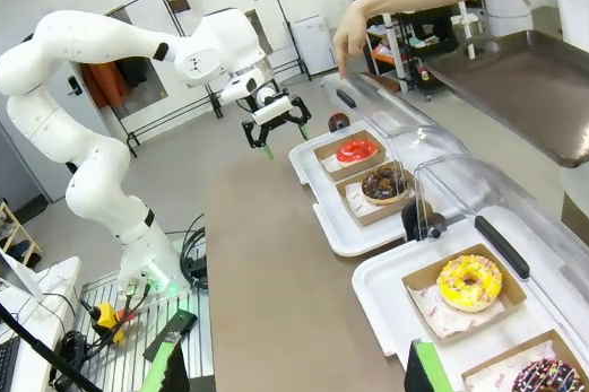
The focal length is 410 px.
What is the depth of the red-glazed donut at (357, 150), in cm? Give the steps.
True size ≈ 9.0 cm
Edge pixels: (338, 151), (377, 151)
Apparent size = 377 - 338 = 39 px
Depth = focal length * true size / apparent size = 410 * 9.0 / 39 = 94.6 cm
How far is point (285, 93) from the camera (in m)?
0.77
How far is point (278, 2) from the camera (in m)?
3.83
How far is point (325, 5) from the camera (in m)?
3.93
